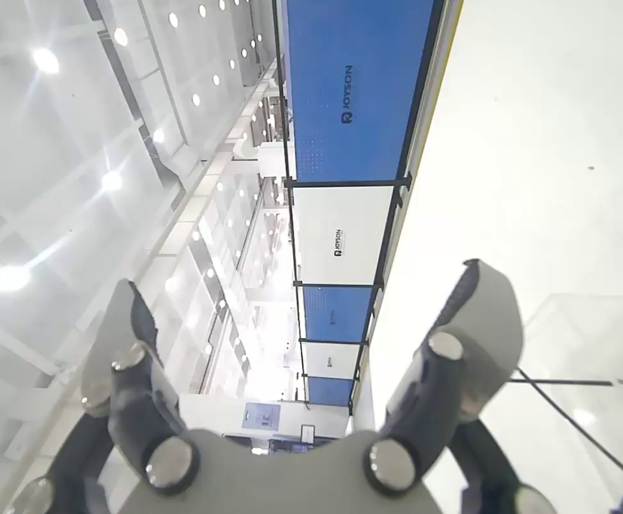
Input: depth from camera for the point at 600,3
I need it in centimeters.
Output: 16.4cm
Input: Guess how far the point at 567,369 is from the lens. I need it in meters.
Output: 0.179m
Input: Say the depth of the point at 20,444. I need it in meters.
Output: 2.786m
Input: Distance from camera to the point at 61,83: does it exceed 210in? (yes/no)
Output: no
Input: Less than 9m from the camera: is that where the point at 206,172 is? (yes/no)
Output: yes
